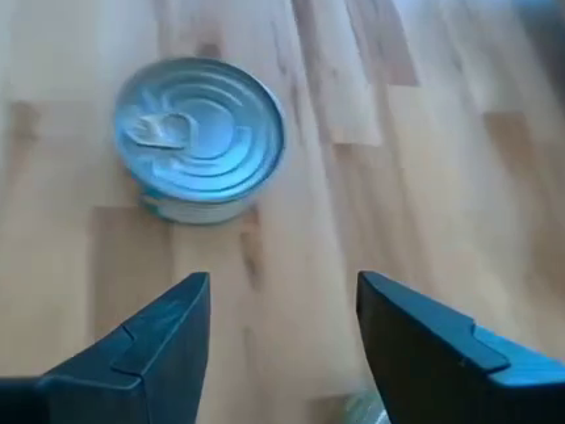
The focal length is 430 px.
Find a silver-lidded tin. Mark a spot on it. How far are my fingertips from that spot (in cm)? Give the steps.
Where the fingertips would meet: pixel (291, 289), depth ≈ 10.9 cm
Silver-lidded tin: pixel (199, 117), depth ≈ 21.5 cm
Ahead = object depth - fingertip depth = 21.5 - 10.9 = 10.6 cm
Right of the fingertips ≈ -3.6 cm
Down from the fingertips ≈ -6.9 cm
Total distance = √(ahead² + right² + down²) = √(10.6² + (-3.6)² + (-6.9)²) = 13.2 cm
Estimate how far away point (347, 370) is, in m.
0.214
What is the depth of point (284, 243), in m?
0.233
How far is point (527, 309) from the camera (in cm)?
25.3
